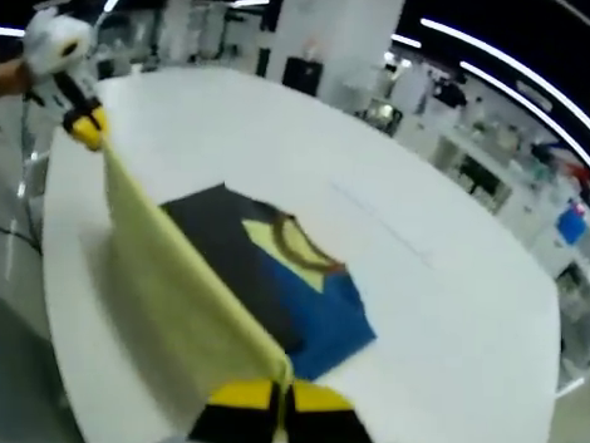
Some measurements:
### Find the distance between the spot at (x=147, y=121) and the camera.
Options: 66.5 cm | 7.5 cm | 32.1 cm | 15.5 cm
66.5 cm

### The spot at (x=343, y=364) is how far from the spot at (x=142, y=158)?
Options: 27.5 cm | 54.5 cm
54.5 cm

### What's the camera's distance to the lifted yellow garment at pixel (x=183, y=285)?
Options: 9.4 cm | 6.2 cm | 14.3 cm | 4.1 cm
14.3 cm

